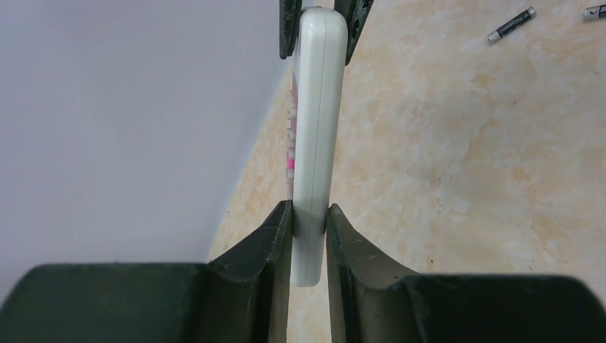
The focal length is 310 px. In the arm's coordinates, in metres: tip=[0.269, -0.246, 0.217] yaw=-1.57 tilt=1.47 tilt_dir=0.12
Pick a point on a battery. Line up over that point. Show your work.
Battery: pixel (510, 28)
Spot straight below the gripper: (482, 274)
Offset right in the picture ≈ 0.097 m
Offset up in the picture ≈ 0.223 m
Picture right, in the arm's axes = (cos(yaw), sin(yaw)) = (cos(-1.57), sin(-1.57)) = (0.001, -1.000)
Picture up, in the arm's axes = (-sin(yaw), cos(yaw)) = (1.000, 0.001)
Move = offset right · picture right + offset up · picture up = 0.097 · (0.001, -1.000) + 0.223 · (1.000, 0.001) = (0.223, -0.097) m
New position = tip + move = (0.269, -0.246) + (0.223, -0.097) = (0.492, -0.343) m
Distance to move = √(0.223² + (-0.097)²) = 0.243 m
Already lined up (within 0.02 m)? 0.243 ≥ 0.02, so no
